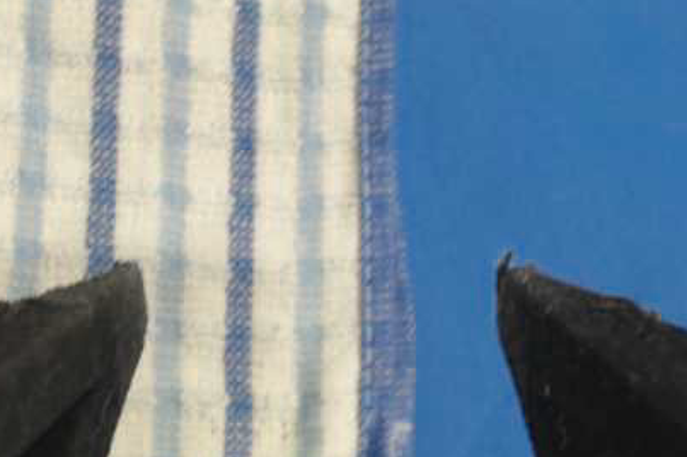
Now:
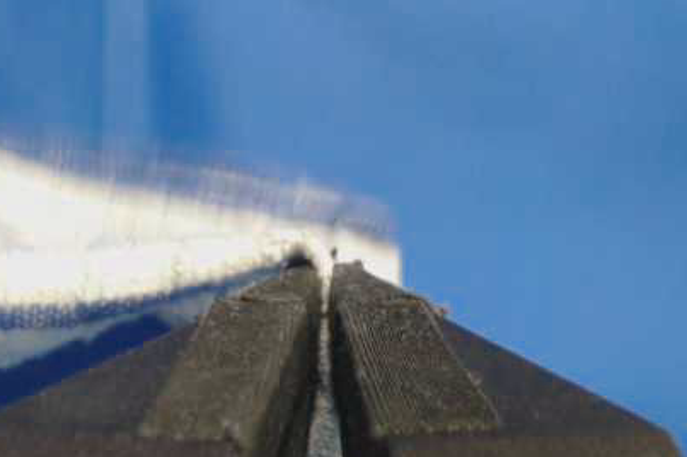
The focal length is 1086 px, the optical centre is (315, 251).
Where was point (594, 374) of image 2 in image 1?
out of view
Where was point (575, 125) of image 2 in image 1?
out of view
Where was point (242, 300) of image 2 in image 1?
on the gripper
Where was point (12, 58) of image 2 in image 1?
out of view
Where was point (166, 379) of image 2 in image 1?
on the gripper
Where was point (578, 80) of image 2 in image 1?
out of view
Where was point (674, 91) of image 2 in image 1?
out of view
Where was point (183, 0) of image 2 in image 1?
out of view
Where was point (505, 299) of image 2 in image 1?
out of view
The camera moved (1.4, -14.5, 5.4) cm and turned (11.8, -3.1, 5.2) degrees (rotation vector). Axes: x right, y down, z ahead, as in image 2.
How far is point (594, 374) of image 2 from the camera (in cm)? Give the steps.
Match in image 1: out of view, so can't triangulate
Depth ≈ 23.8 cm
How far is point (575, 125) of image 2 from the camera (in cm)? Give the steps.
Match in image 1: out of view, so can't triangulate
Depth ≈ 26.3 cm
